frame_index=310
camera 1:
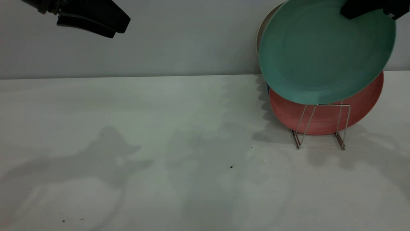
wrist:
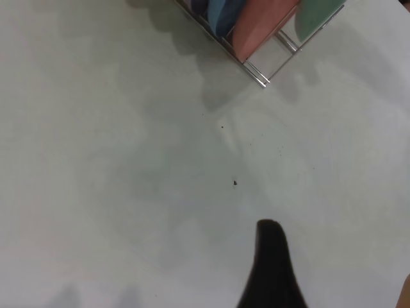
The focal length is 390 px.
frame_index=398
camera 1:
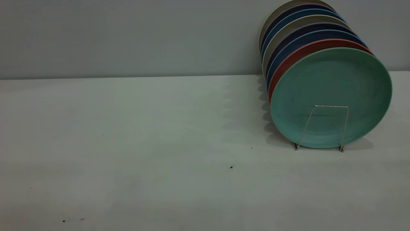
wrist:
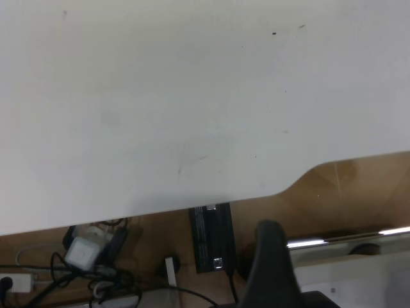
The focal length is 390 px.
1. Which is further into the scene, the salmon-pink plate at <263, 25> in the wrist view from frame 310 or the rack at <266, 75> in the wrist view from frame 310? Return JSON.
{"estimate": "rack"}
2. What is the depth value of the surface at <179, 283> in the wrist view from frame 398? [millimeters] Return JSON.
{"estimate_mm": 1115}
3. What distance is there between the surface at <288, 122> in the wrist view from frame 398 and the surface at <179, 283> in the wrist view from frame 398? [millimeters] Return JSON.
{"estimate_mm": 838}
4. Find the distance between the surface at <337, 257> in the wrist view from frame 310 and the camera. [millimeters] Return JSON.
{"estimate_mm": 447}
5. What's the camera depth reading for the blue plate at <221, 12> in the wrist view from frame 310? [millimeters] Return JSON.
{"estimate_mm": 381}
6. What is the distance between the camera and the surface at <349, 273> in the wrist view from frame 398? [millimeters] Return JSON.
{"estimate_mm": 893}
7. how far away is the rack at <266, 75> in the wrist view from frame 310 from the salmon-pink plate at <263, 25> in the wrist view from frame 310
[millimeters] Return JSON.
{"estimate_mm": 137}
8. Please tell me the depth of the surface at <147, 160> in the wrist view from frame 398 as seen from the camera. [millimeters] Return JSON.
{"estimate_mm": 386}
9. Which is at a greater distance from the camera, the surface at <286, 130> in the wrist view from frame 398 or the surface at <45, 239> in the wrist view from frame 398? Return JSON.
{"estimate": "surface at <45, 239> in the wrist view from frame 398"}
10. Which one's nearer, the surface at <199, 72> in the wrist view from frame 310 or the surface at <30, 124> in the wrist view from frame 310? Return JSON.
{"estimate": "surface at <30, 124> in the wrist view from frame 310"}
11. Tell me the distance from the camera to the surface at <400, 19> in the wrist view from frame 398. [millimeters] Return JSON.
{"estimate_mm": 401}
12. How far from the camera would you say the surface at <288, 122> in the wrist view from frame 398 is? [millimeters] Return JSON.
{"estimate_mm": 392}
